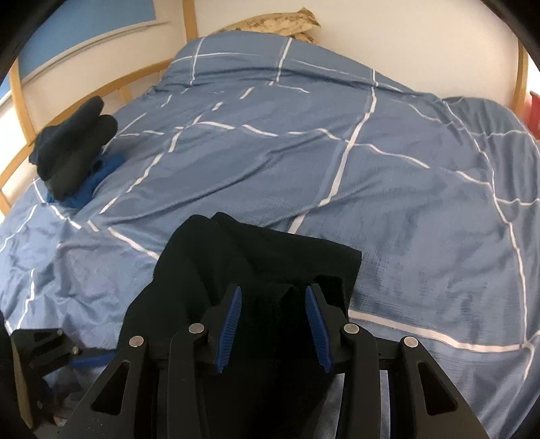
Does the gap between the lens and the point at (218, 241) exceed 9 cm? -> yes
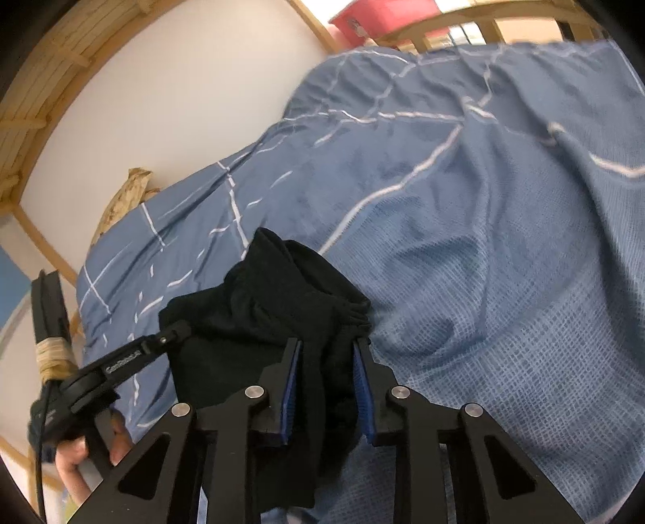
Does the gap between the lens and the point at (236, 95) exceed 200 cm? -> no
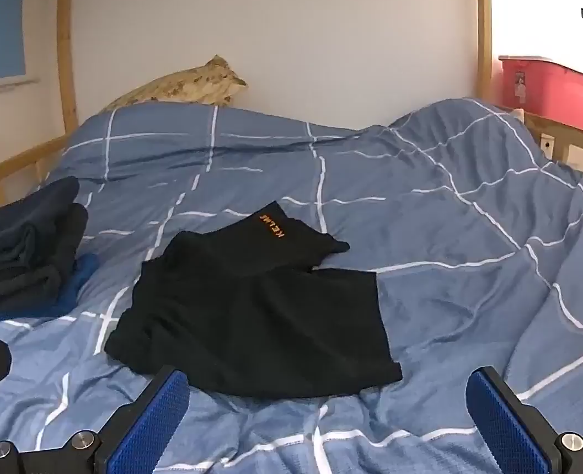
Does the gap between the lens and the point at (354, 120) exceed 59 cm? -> yes
